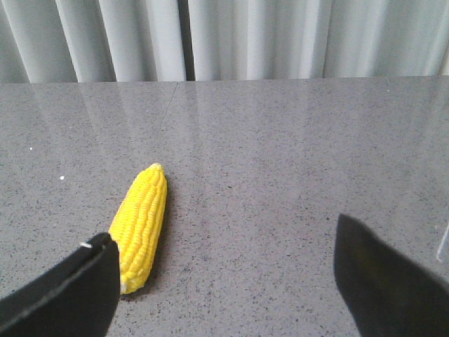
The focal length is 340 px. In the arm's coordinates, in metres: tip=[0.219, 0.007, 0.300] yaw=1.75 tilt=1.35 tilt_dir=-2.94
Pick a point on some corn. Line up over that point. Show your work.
Corn: at (142, 223)
Where the gripper would land: below the image
Gap right in the image ≈ -0.095 m
Gap up in the image ≈ 0.168 m
Image right, in the arm's axes = (cos(yaw), sin(yaw)) = (cos(1.75), sin(1.75)) = (-0.178, 0.984)
Image up, in the arm's axes = (-sin(yaw), cos(yaw)) = (-0.984, -0.178)
Move = gap right × image right + gap up × image up = -0.095 × (-0.178, 0.984) + 0.168 × (-0.984, -0.178) = (-0.148, -0.123) m
Target = tip + move = (0.219, 0.007) + (-0.148, -0.123) = (0.071, -0.116) m
Distance to move = √((-0.148)² + (-0.123)²) = 0.192 m
Lined up before the move (within 0.02 m)? 0.192 ≥ 0.02, so no
